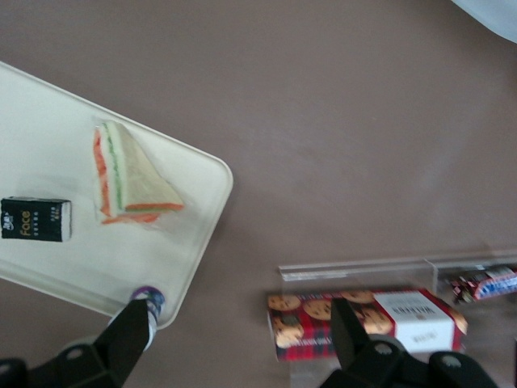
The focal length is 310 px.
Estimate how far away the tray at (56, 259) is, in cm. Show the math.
True size ≈ 27.1 cm
Opposite edges: (43, 292), (120, 115)
Apparent size = √((120 − 43)² + (292 − 115)²) = 193 px
Depth = focal length × true size ÷ apparent size = 310 × 27.1 ÷ 193 = 43.5 cm
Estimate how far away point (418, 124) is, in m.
0.464
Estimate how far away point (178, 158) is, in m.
0.434
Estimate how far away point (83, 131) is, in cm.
41.9
